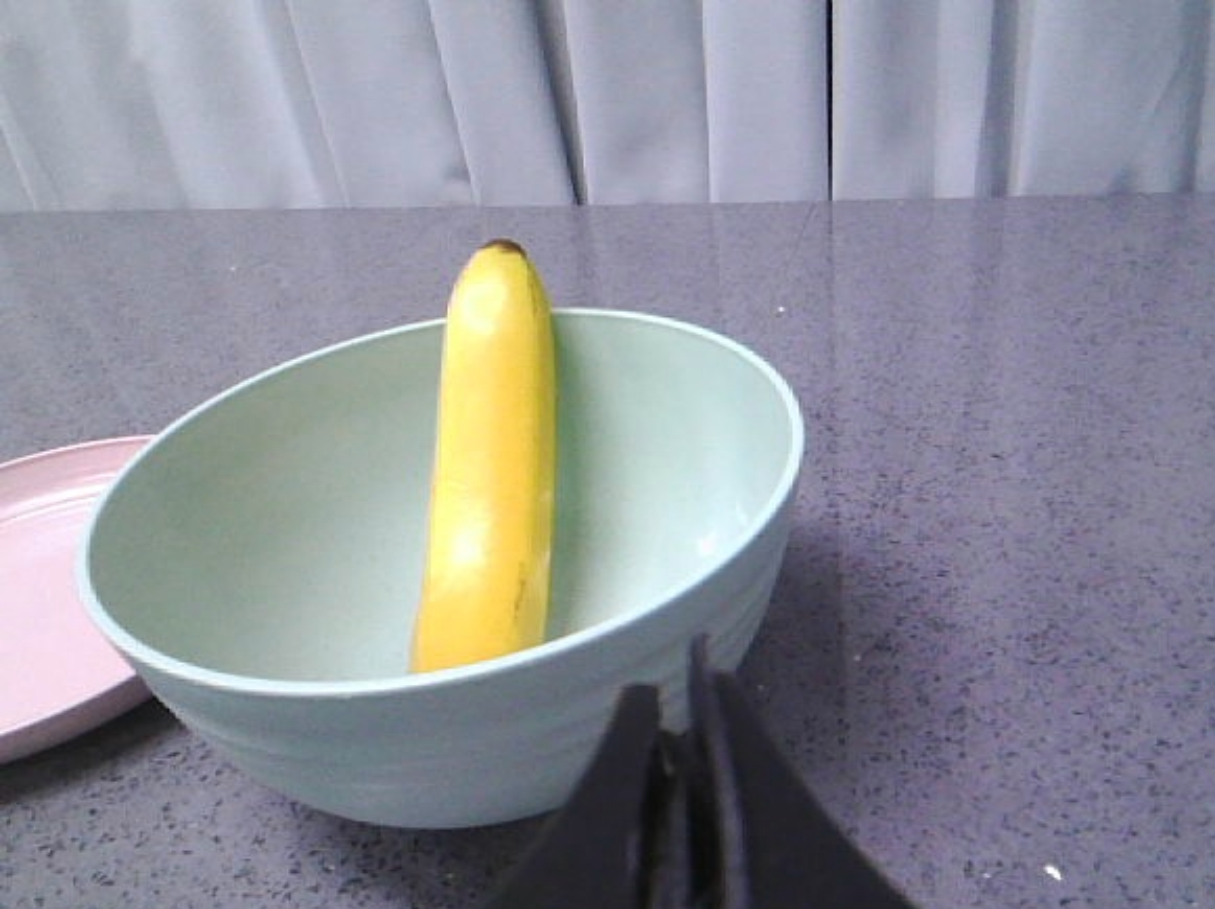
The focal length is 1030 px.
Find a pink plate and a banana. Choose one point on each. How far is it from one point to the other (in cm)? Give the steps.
Pink plate: at (67, 680), depth ≈ 36.9 cm
Banana: at (490, 510), depth ≈ 31.7 cm
Gap across the image ≈ 17.0 cm
Depth gap = 36.9 - 31.7 = 5.2 cm
Straight-line distance = √(gap across the image² + depth gap²) = √(17.0² + 5.2²) = 17.8 cm
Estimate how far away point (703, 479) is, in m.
0.356
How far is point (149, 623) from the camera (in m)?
0.279
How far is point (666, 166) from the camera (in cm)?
79.4
